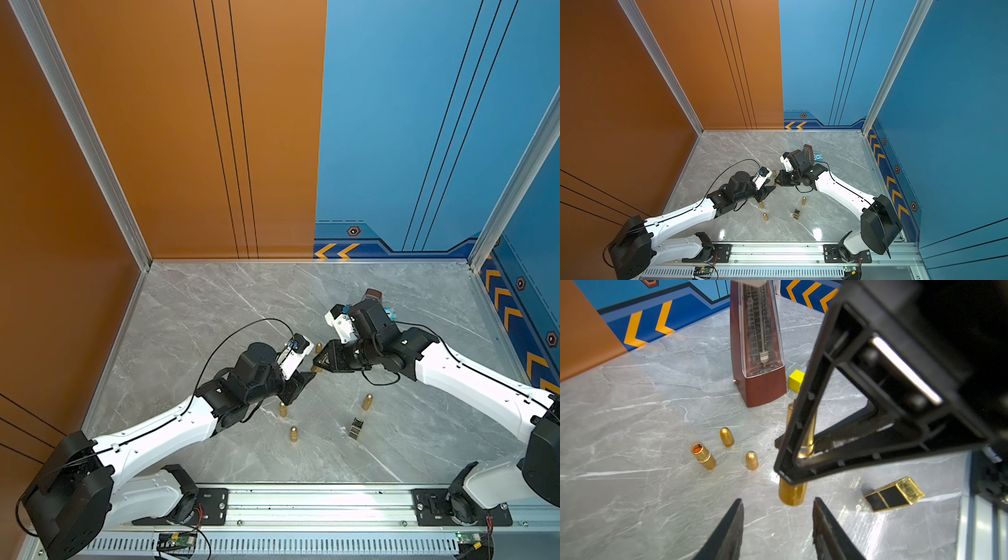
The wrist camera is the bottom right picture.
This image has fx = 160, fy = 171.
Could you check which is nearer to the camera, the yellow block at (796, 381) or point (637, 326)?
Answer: yellow block at (796, 381)
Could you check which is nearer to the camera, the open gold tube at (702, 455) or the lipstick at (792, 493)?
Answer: lipstick
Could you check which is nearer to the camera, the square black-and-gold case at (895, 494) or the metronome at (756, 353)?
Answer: square black-and-gold case
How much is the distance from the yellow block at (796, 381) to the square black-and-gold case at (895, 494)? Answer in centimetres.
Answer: 23.2
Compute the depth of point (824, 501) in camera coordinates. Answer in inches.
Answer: 9.2
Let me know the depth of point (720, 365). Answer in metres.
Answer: 0.382
